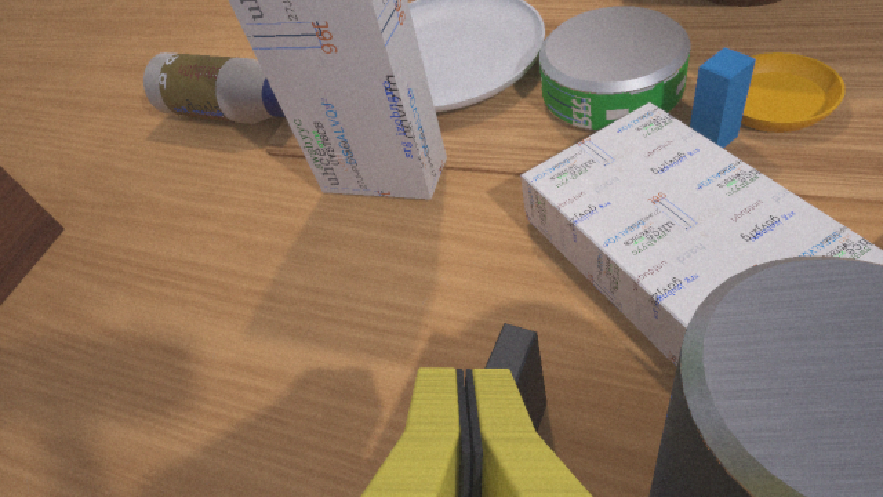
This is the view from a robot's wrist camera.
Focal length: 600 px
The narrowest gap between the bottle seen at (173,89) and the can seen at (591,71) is 16 cm.
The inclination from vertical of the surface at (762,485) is 45°.
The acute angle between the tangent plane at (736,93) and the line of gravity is 0°.
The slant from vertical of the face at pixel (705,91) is 0°.
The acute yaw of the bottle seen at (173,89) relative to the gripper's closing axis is 22°.
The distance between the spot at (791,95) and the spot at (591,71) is 11 cm.
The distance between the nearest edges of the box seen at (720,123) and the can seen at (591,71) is 2 cm.
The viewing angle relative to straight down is 41°.
